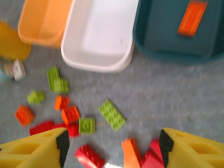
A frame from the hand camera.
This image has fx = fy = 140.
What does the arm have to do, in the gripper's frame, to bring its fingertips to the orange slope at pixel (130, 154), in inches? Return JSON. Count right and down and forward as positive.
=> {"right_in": 1.2, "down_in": 6.3, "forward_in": 4.0}
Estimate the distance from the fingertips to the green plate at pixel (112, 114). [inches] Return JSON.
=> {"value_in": 8.3}
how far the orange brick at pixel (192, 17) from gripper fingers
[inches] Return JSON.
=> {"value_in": 11.2}
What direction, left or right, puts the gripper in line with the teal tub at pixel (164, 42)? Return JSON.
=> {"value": "right"}
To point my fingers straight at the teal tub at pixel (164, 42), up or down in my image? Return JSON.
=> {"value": "up"}
